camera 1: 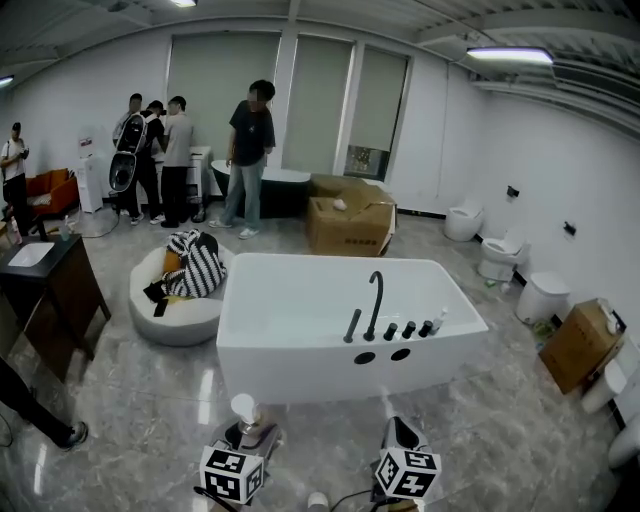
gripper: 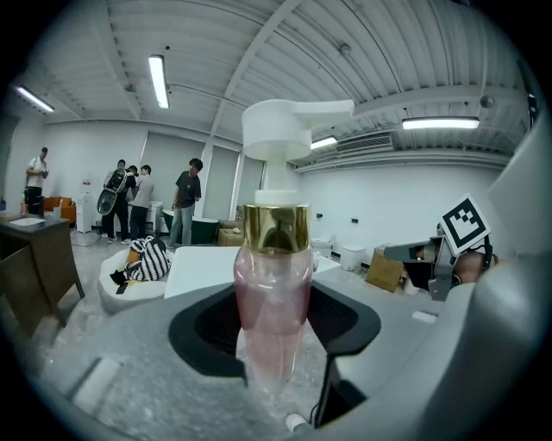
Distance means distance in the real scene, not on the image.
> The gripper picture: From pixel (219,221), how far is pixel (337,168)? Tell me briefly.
Estimated: 3.65 metres.
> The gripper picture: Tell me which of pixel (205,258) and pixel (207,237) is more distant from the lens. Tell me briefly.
Pixel (207,237) is more distant.
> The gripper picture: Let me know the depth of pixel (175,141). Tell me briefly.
Roughly 2.61 metres.
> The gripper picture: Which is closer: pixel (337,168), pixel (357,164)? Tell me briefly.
Pixel (357,164) is in front.
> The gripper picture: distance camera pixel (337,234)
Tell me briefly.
Roughly 3.47 metres.
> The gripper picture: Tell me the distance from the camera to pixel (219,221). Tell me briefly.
Roughly 3.06 metres.
